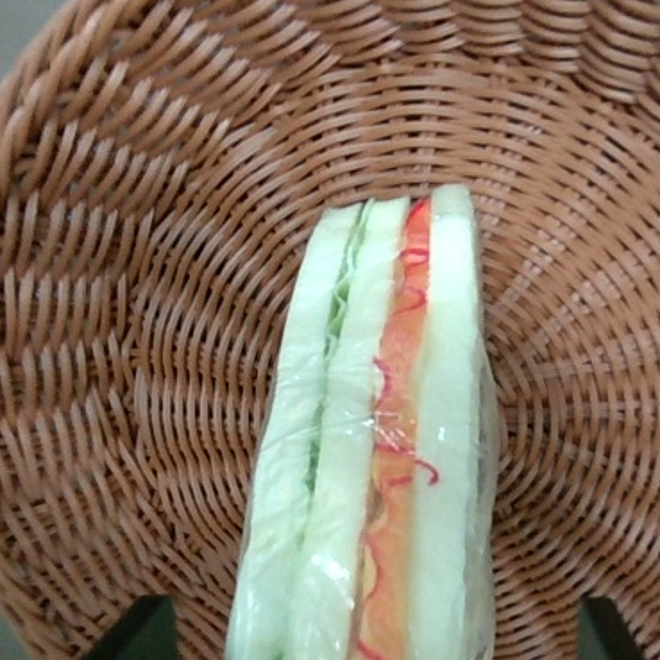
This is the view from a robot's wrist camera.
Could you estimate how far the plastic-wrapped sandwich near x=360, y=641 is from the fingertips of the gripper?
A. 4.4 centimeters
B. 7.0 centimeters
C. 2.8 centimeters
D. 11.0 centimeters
C.

